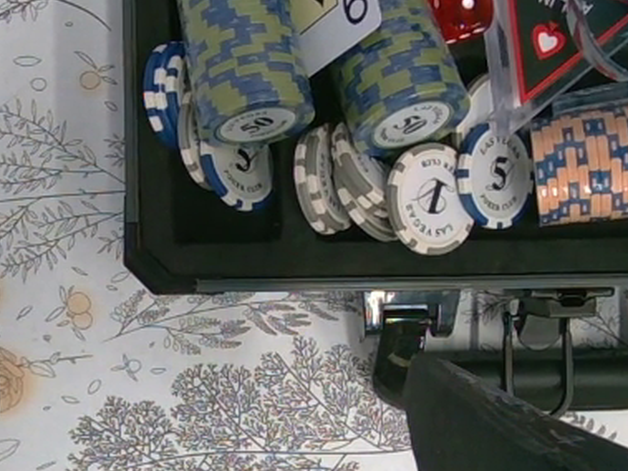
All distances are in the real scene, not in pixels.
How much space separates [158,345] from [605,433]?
0.670ft

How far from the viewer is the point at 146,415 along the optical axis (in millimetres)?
304

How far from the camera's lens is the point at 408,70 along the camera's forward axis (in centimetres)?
23.6

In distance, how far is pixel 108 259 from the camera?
0.304 meters

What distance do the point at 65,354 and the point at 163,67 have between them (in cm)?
13.4

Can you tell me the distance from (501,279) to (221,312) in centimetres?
11.6

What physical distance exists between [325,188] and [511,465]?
16.7cm

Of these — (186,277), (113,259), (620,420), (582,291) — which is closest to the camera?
(186,277)

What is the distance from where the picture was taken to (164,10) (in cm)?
25.9

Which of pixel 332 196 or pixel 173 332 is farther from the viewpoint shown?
pixel 173 332

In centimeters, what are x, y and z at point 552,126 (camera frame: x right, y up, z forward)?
(8.2, 3.7, 26.6)

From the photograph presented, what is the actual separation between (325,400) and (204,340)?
60 mm

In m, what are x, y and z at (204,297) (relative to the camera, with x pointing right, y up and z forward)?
(-0.049, -0.027, 0.309)

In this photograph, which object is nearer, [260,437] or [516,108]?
[516,108]

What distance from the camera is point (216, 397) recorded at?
1.012 feet

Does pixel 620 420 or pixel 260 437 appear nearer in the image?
pixel 260 437

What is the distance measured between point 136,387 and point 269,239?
0.097 metres

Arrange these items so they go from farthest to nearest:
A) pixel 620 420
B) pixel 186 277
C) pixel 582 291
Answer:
pixel 620 420 > pixel 582 291 > pixel 186 277

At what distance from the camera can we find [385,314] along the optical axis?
0.275m

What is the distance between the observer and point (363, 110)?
0.792 ft

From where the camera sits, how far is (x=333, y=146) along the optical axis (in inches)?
10.19

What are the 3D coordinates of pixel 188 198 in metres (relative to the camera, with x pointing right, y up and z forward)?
(-0.047, 0.014, 0.263)

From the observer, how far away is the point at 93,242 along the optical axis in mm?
303
